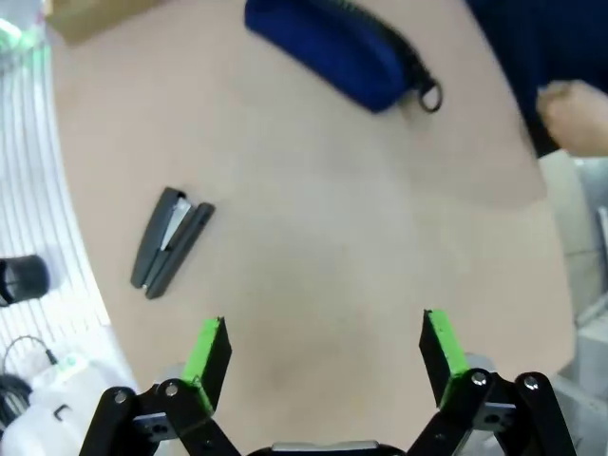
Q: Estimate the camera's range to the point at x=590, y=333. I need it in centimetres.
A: 123 centimetres
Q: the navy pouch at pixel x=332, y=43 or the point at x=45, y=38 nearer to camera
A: the navy pouch at pixel x=332, y=43
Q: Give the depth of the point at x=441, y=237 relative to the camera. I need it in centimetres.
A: 39 centimetres
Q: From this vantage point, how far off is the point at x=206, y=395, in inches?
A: 4 inches
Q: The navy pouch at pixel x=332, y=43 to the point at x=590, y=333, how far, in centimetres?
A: 177 centimetres
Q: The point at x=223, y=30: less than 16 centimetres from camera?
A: no
